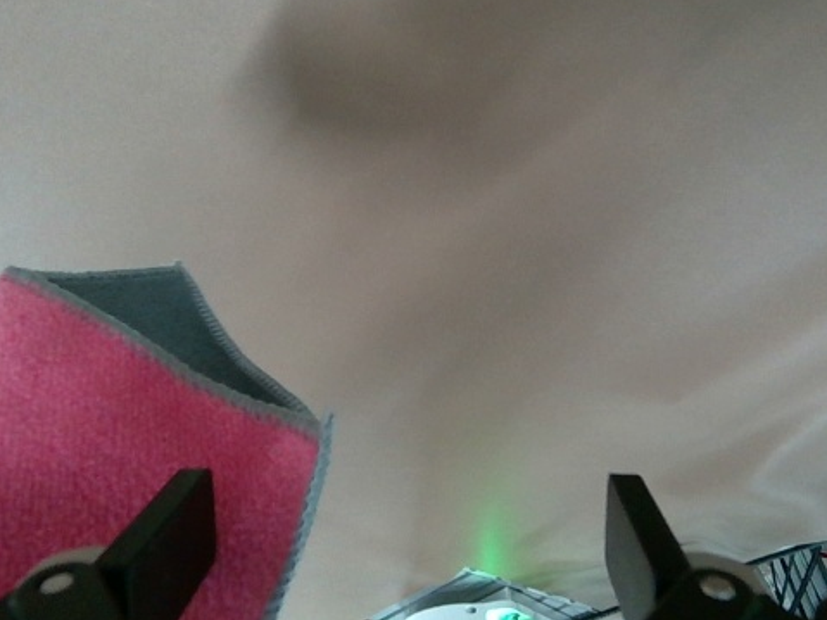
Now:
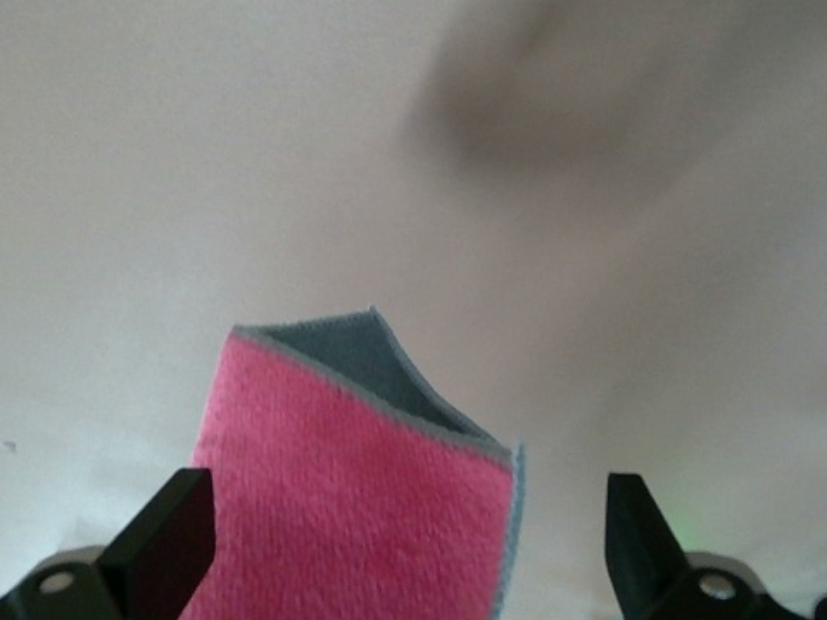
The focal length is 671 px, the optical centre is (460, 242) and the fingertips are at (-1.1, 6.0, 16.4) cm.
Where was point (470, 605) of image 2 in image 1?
[258, 576]
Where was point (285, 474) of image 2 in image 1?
[57, 435]
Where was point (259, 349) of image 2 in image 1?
[40, 296]
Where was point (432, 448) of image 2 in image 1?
[232, 414]
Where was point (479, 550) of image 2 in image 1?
[273, 520]
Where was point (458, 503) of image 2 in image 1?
[256, 472]
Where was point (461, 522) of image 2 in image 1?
[257, 492]
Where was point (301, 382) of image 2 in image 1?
[88, 336]
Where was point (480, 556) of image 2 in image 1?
[274, 527]
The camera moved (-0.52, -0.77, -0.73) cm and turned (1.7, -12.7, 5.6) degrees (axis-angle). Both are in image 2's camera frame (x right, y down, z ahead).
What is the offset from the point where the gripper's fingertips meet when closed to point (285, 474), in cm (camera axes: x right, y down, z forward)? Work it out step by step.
Same point in image 1: (57, 435)
Lens distortion: small, but the parallax is too slight for a reliable depth
Estimated depth ≈ 17.8 cm
Right of the camera = (x − centre x) × depth / focal length = (285 − 460) × 17.8 / 671 = -4.6 cm
Down from the camera = (y − centre y) × depth / focal length = (474 − 242) × 17.8 / 671 = 6.2 cm
Offset = (right, down, depth) − fingertips = (-4.6, 6.2, 17.8) − (-1.1, 6.0, 16.4) = (-3.5, 0.2, 1.4) cm
Would the fingertips close on that exact spot? maybe
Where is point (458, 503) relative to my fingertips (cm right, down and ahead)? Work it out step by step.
Same point in image 1: (256, 472)
Lens distortion: small, but the parallax is too slight for a reliable depth
Estimated depth ≈ 16.8 cm
Right of the camera = (x − centre x) × depth / focal length = (458 − 460) × 16.8 / 671 = -0.1 cm
Down from the camera = (y − centre y) × depth / focal length = (503 − 242) × 16.8 / 671 = 6.5 cm
Offset = (right, down, depth) − fingertips = (-0.1, 6.5, 16.8) − (-1.1, 6.0, 16.4) = (1.0, 0.5, 0.4) cm
Would the fingertips close on that exact spot? yes
